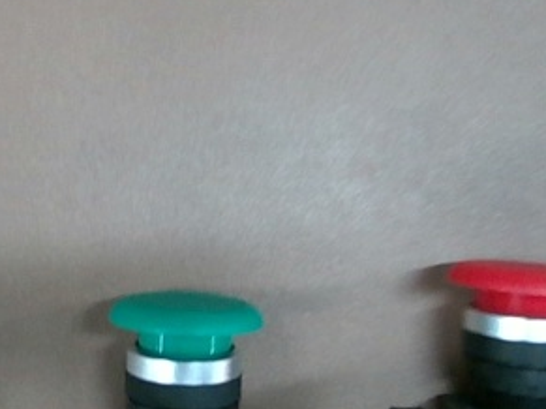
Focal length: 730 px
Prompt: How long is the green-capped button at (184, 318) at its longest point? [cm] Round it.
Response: approx. 4 cm

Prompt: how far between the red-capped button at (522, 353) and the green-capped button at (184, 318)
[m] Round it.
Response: approx. 0.08 m

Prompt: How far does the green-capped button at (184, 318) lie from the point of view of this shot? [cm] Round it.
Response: approx. 17 cm

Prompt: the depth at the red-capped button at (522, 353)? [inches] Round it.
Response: approx. 7 in

